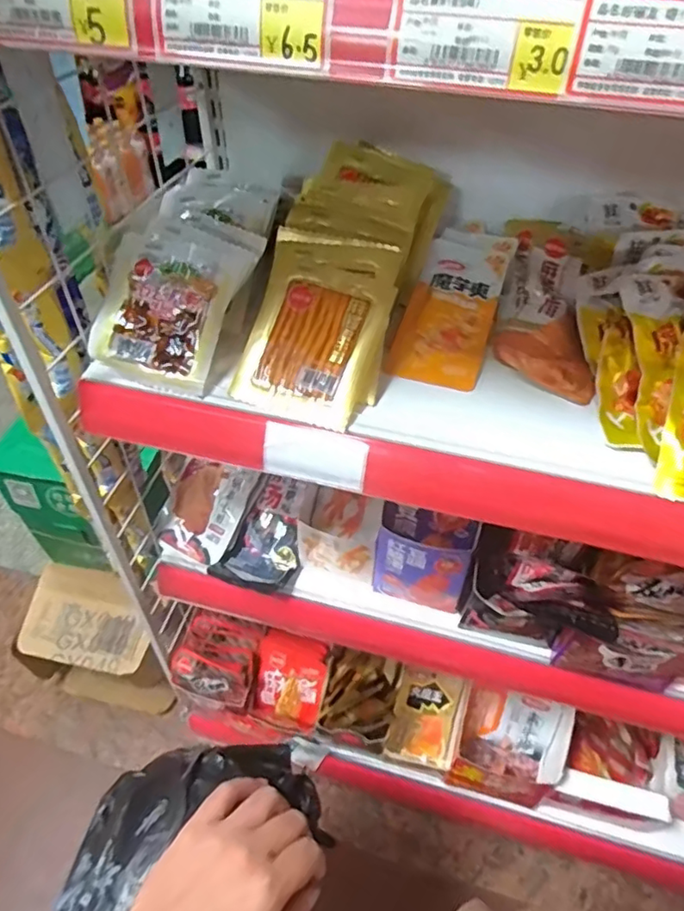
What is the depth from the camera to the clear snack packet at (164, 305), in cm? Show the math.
Edge pixels: (203, 215), (134, 379)
Physical size across the line of sight ≈ 13.5 cm
Size in pixels = √((203 - 134)² + (379 - 215)²) = 178 px
Focal length ≈ 580 px
Depth = focal length · physical size / size in pixels = 580 · 13.5 / 178 = 44.0 cm
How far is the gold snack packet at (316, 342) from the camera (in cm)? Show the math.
Edge pixels: (341, 241), (295, 420)
Physical size across the line of sight ≈ 13.4 cm
Size in pixels = √((341 - 295)² + (420 - 241)²) = 185 px
Depth = focal length · physical size / size in pixels = 580 · 13.4 / 185 = 42.0 cm
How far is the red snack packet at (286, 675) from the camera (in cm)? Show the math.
Edge pixels: (300, 636), (279, 726)
Physical size across the line of sight ≈ 11.8 cm
Size in pixels = √((300 - 279)² + (726 - 636)²) = 92 px
Depth = focal length · physical size / size in pixels = 580 · 11.8 / 92 = 74.4 cm
